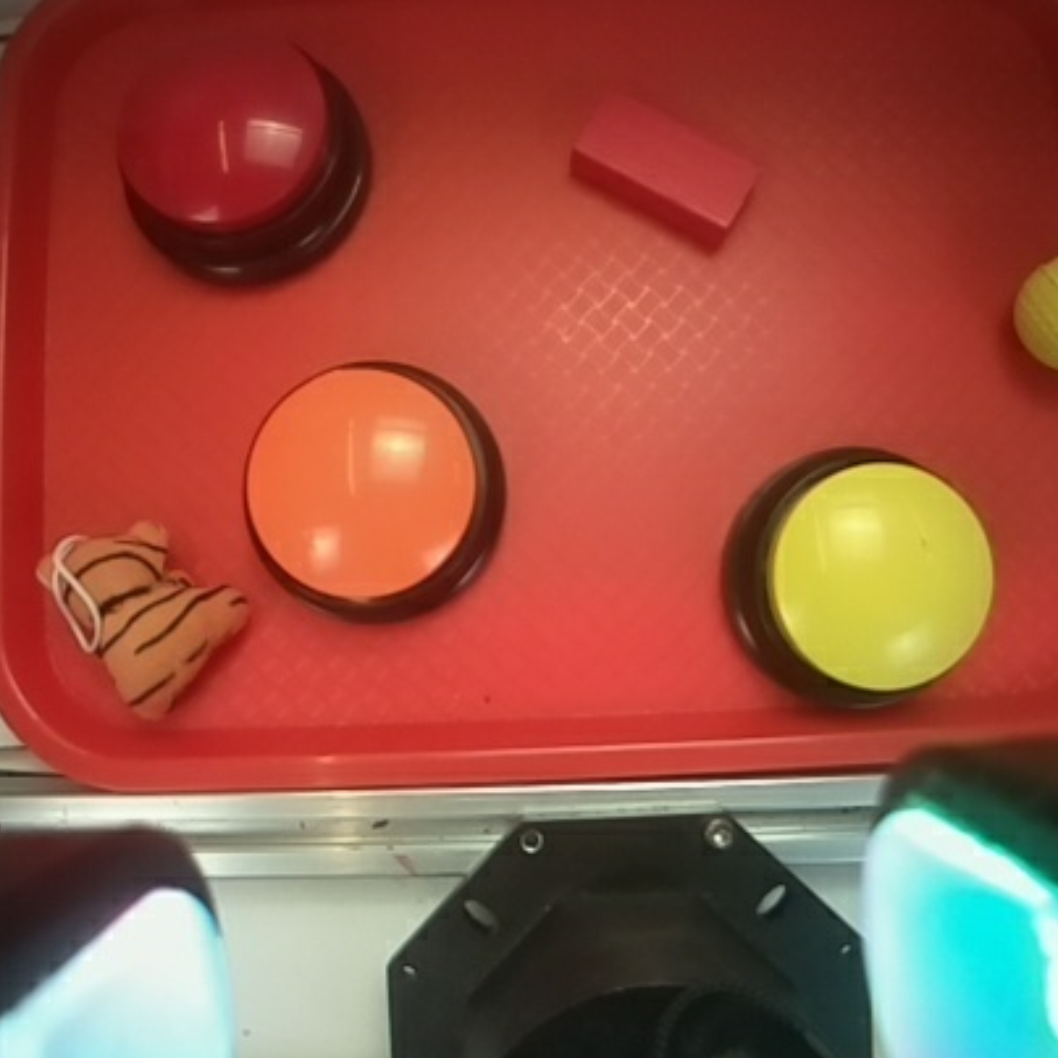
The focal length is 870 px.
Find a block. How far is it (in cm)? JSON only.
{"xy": [662, 166], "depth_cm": 29.3}
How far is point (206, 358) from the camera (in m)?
0.300
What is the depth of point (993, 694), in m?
0.300
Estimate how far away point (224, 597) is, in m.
0.282
